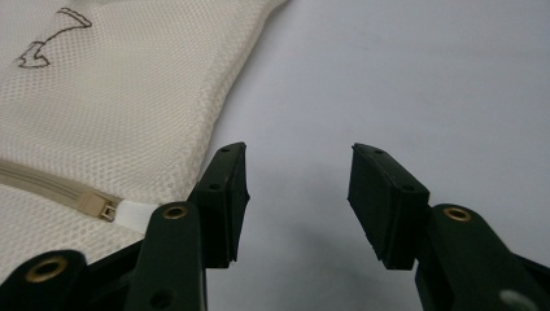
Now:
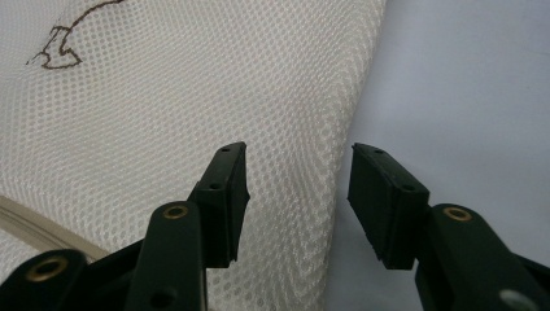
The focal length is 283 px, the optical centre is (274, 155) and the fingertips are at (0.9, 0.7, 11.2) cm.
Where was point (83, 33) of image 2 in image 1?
[54, 45]
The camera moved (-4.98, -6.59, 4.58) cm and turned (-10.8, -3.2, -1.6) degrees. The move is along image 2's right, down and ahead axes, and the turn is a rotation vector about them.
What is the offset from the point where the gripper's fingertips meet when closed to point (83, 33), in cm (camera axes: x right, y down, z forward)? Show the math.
Same point in image 1: (54, 45)
Lens distortion: small
Without the rotation = (54, 45) rotated by (10.8, 3.2, 1.6) degrees = (63, -22)
Disparity in y = -22 − 33 = -55 px
Pixels from centre = -22 − 155 = -177 px
Depth = (focal length × move down − pixels from centre × move ahead) ÷ disparity = (283 × (-6.59) − (-177) × 4.58) ÷ (-55) = (-1864.97 − (-810.66)) ÷ (-55) = -1054.31 ÷ (-55) = 19.2 cm
Right of the camera ≈ -13.1 cm
Down from the camera ≈ -8.4 cm
Offset = (right, down, depth) − fingertips = (-13.1, -8.4, 19.2) − (0.9, 0.7, 11.2) = (-14.0, -9.1, 8.0) cm
If I closed now, would that point be between the fingertips? no
